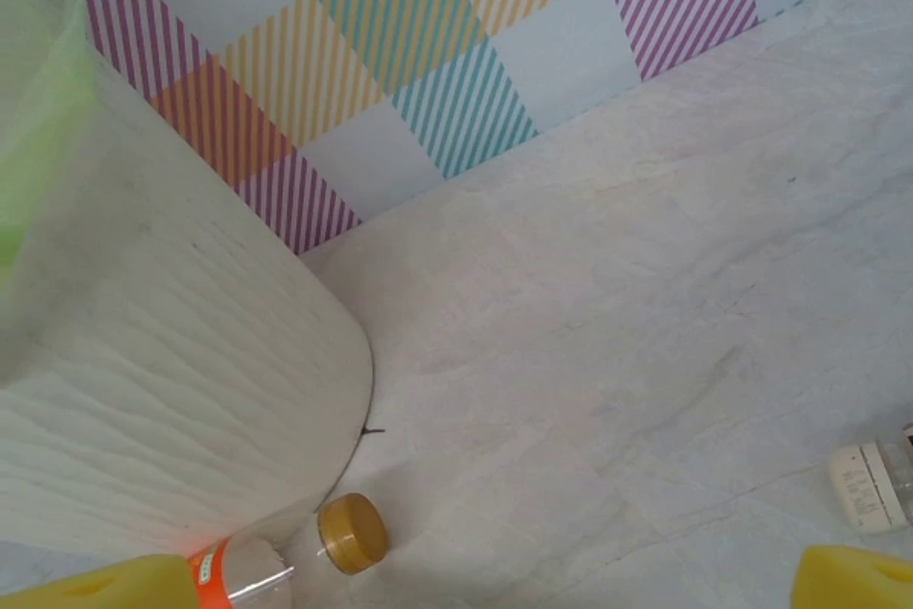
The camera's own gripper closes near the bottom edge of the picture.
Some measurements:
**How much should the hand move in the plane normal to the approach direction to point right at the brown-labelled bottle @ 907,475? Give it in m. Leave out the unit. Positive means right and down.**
0.151, 0.060

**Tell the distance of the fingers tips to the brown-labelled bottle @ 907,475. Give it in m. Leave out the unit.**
0.193

